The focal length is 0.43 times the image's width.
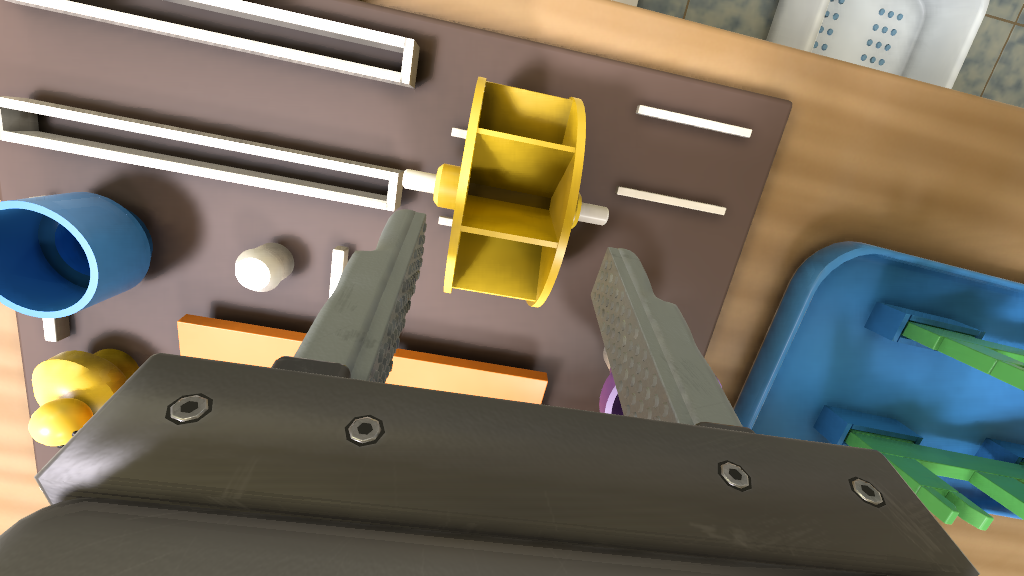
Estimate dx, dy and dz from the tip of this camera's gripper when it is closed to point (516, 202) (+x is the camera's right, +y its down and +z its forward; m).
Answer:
(0.001, -0.024, 0.035)

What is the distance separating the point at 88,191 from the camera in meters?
0.23

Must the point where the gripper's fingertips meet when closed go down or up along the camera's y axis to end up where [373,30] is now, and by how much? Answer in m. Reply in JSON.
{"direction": "up", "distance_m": 0.099}

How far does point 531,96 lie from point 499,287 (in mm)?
75

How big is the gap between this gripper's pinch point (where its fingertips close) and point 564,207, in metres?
0.03

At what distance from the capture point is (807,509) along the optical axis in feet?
0.20

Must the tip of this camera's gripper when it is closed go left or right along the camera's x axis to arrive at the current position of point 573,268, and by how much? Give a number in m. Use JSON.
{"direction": "right", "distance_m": 0.033}

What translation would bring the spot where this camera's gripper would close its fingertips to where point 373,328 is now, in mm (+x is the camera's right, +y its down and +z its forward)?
(-29, 19, -59)

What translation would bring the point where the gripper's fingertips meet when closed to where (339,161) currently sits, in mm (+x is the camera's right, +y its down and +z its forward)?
(-80, -48, 61)

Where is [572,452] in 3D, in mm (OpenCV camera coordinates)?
(8, 22, 62)

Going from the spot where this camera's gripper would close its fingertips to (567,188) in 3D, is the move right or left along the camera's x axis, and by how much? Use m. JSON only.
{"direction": "right", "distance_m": 0.019}

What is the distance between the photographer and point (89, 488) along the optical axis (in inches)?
1.83

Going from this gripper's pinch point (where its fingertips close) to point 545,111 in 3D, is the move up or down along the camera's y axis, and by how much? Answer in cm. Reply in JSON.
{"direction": "up", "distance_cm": 5.8}

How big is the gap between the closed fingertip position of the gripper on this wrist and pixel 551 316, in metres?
0.11

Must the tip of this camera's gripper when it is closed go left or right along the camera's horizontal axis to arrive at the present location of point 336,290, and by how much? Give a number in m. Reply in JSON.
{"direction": "left", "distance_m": 0.039}

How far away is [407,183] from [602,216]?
83 mm

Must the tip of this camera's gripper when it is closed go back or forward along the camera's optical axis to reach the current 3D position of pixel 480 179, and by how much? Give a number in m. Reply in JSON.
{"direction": "forward", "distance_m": 0.030}

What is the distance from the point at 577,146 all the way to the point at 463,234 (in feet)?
0.19

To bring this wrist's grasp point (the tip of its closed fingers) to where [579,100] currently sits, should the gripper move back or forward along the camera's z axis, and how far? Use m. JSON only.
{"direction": "forward", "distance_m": 0.022}

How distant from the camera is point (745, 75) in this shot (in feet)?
0.77
